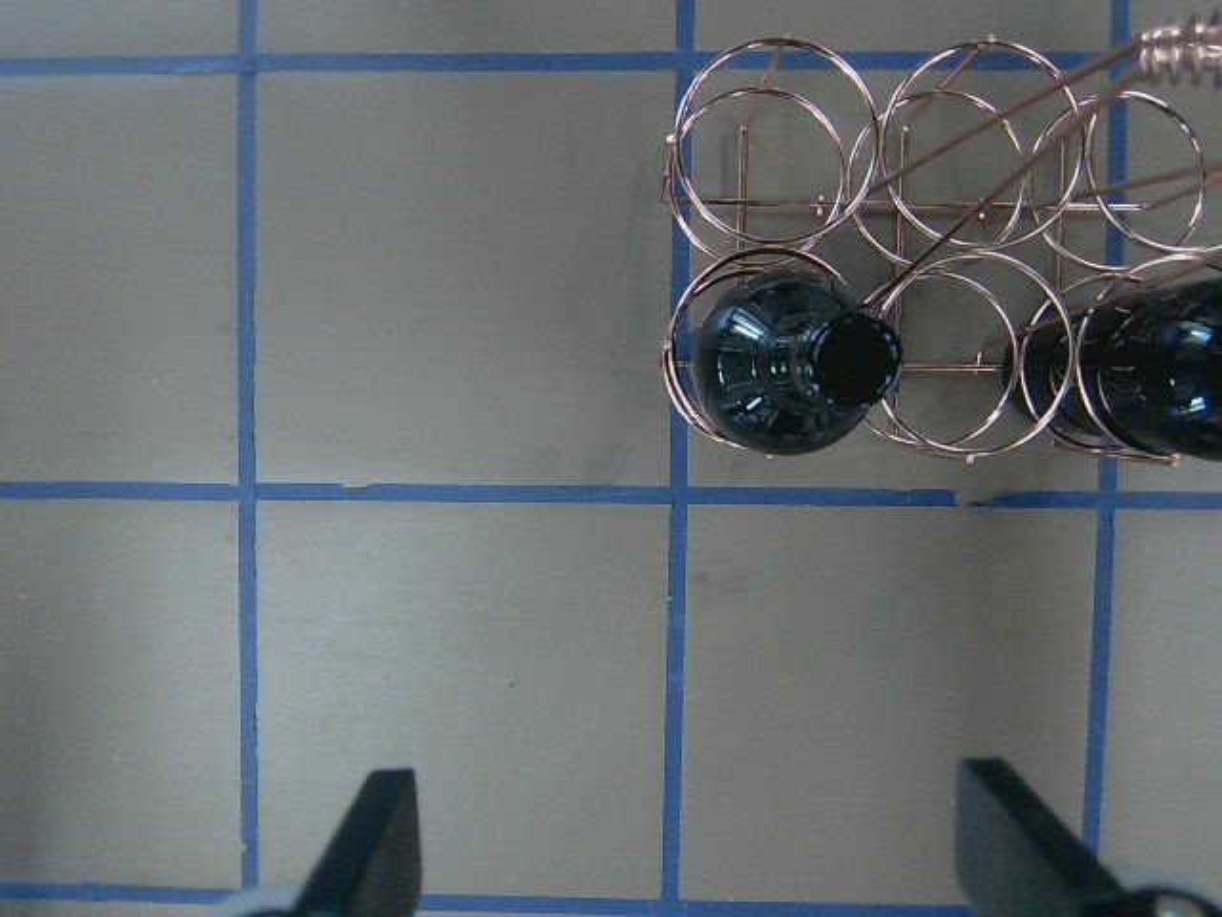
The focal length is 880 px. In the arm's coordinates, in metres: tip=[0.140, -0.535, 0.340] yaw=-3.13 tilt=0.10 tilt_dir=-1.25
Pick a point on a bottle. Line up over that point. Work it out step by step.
Bottle: pixel (791, 363)
Going straight down, the gripper lands at: (658, 565)
Error right in the image ≈ 0.037 m
Error up in the image ≈ 0.087 m
Image right, in the arm's axes = (cos(yaw), sin(yaw)) = (cos(-3.13), sin(-3.13)) = (-1.000, -0.012)
Image up, in the arm's axes = (-sin(yaw), cos(yaw)) = (0.012, -1.000)
Move = error right * image right + error up * image up = 0.037 * (-1.000, -0.012) + 0.087 * (0.012, -1.000) = (-0.036, -0.087) m
New position = tip + move = (0.140, -0.535) + (-0.036, -0.087) = (0.104, -0.622) m
Distance to move = sqrt((-0.036)^2 + (-0.087)^2) = 0.094 m
Lined up before the move (within 0.02 m)? 0.094 >= 0.02, so no
